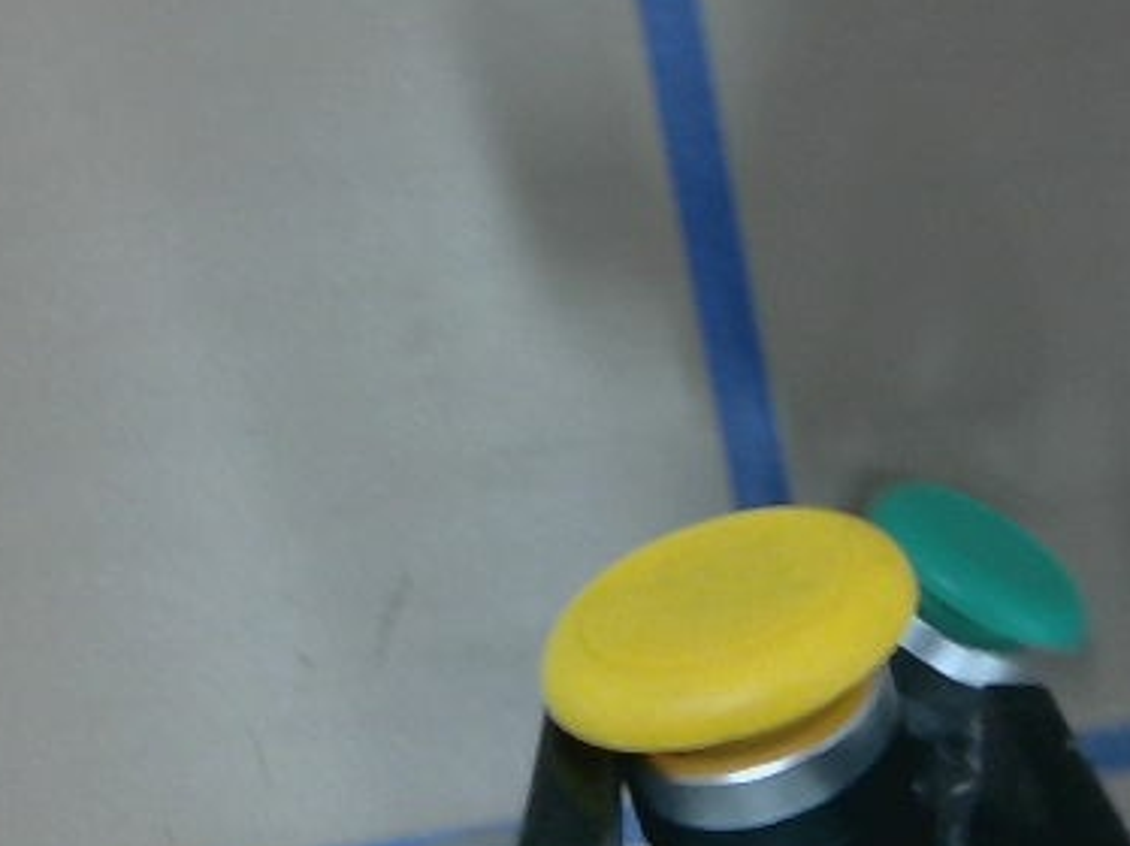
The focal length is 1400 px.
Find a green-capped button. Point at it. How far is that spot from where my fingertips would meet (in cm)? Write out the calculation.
Where the fingertips would meet: at (796, 764), depth ~ 16.0 cm
Green-capped button: at (998, 590), depth ~ 21.5 cm
Forward = object depth - fingertip depth = 21.5 - 16.0 = 5.5 cm
Right of the fingertips ~ 3.5 cm
Down from the fingertips ~ -0.7 cm
Total distance = sqrt(forward**2 + right**2 + down**2) = sqrt(5.5**2 + 3.5**2 + (-0.7)**2) = 6.6 cm
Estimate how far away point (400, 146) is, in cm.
23.6
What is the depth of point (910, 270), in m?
0.24
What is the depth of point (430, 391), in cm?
24.5
